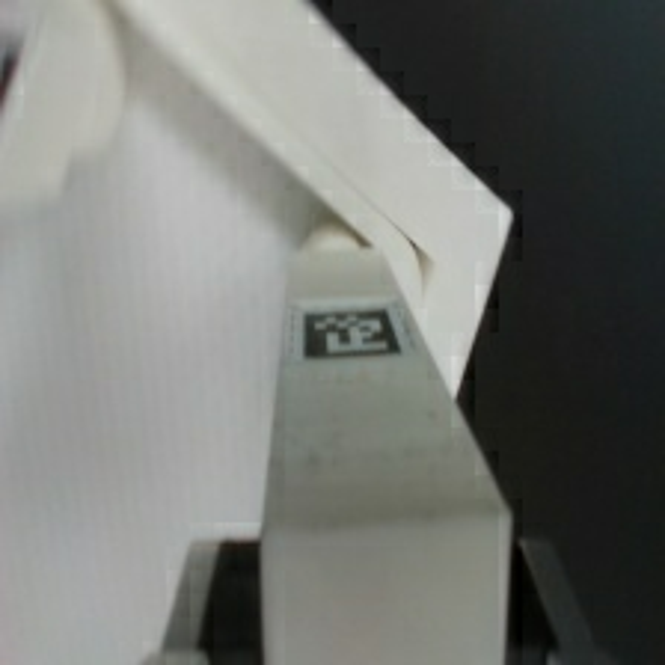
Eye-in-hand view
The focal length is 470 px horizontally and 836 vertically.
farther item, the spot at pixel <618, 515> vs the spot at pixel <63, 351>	The spot at pixel <618, 515>
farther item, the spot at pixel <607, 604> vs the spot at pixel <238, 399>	The spot at pixel <607, 604>
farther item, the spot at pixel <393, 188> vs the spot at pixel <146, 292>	The spot at pixel <146, 292>
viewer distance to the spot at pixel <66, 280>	18 cm
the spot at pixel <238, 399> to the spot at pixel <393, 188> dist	8 cm
